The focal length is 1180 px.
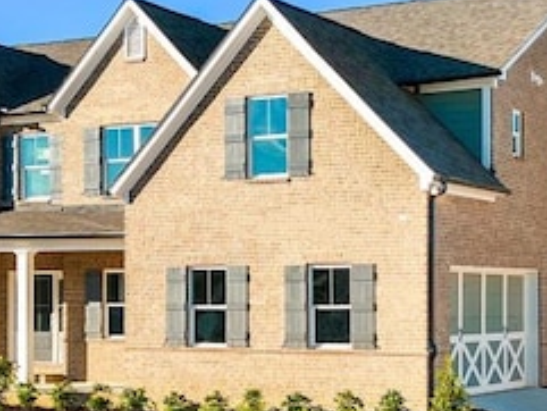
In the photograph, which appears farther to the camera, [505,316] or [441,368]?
[505,316]

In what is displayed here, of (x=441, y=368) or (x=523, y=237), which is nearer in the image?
(x=441, y=368)

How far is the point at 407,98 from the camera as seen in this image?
2278 cm

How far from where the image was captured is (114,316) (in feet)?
84.8

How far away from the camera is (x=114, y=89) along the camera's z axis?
26177 millimetres

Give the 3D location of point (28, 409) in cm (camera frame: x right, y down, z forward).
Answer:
(-438, 364, 2090)

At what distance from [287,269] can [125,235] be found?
3.59 meters

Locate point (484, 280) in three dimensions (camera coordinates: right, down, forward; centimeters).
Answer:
(408, 145, 2287)

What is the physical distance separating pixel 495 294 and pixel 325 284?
185 inches

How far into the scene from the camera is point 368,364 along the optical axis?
1955 cm

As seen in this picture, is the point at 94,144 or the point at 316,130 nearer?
the point at 316,130

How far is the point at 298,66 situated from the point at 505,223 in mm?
5286

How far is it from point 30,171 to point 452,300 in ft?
36.5

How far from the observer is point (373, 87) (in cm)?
2132

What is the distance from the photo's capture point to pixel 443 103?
23.5 meters

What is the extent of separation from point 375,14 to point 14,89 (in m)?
9.02

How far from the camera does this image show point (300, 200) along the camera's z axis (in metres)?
20.5

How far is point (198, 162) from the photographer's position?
21641mm

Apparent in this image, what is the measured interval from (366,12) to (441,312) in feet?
35.0

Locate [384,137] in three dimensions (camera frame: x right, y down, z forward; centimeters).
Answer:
(183, -112, 1966)

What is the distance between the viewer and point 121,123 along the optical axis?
26.0 meters
